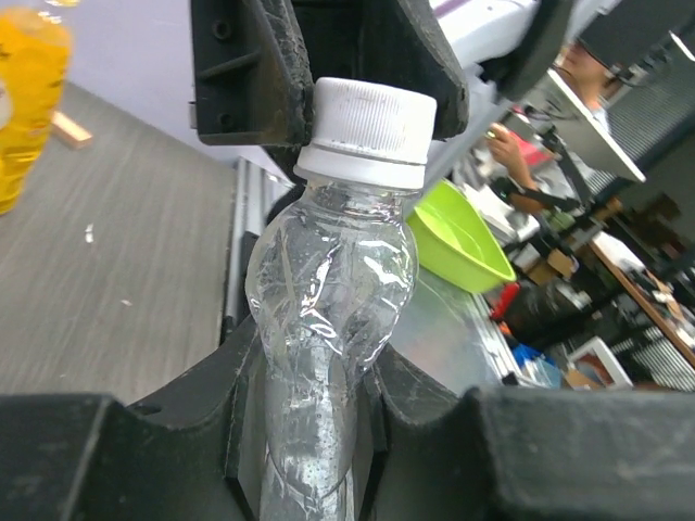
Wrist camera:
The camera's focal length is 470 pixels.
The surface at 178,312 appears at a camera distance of 46.0 centimetres.
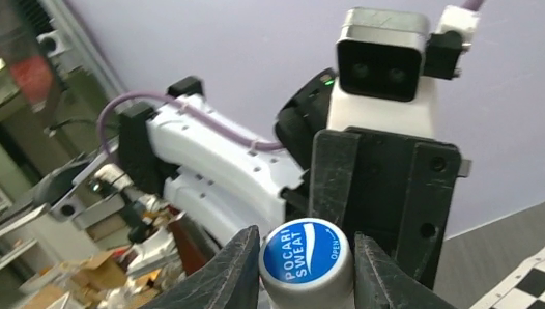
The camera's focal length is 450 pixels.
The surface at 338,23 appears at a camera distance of 69.1 centimetres.
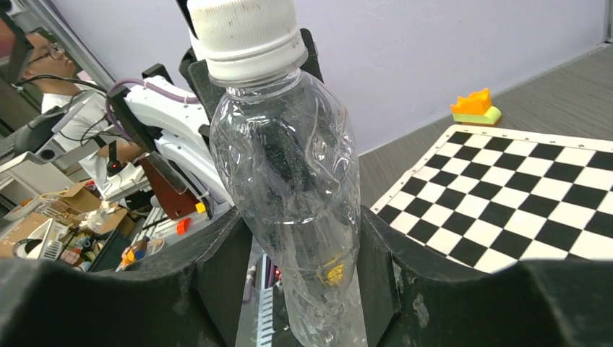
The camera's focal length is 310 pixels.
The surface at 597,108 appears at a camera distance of 50.7 centimetres.
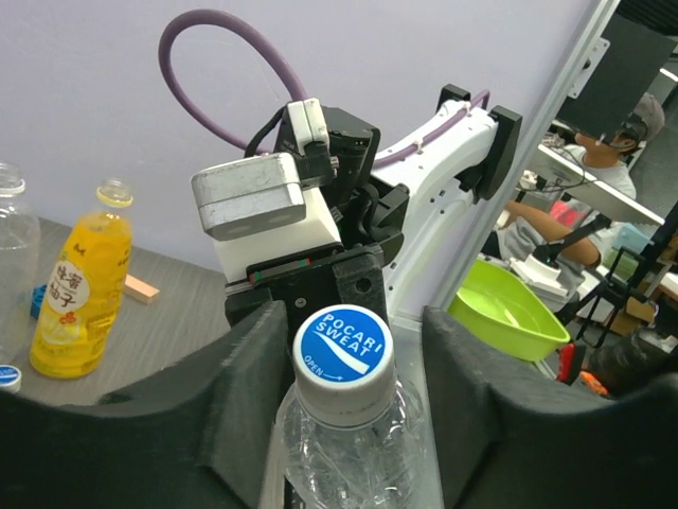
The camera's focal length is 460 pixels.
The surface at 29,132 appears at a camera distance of 71.2 centimetres.
